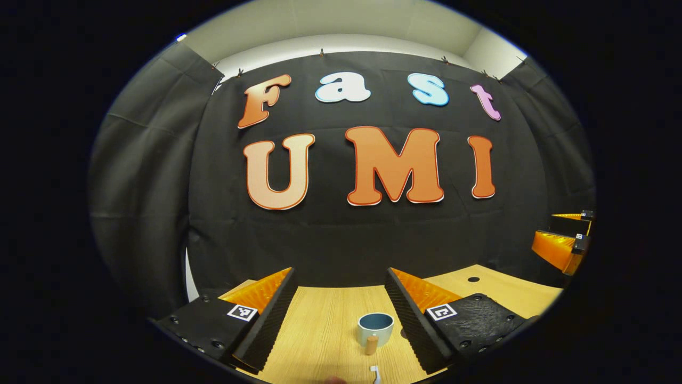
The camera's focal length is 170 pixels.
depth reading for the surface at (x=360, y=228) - 61 cm
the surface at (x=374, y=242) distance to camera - 61 cm
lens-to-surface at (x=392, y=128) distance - 57 cm
